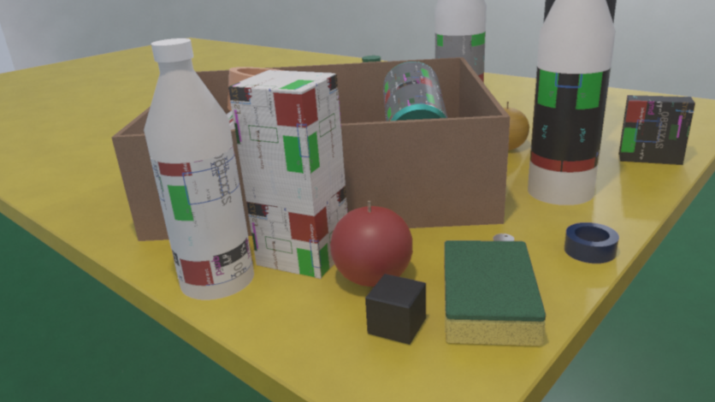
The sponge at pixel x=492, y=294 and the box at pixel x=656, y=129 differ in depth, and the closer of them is the sponge.
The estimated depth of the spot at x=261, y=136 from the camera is 19in.
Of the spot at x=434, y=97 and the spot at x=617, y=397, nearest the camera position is the spot at x=434, y=97.
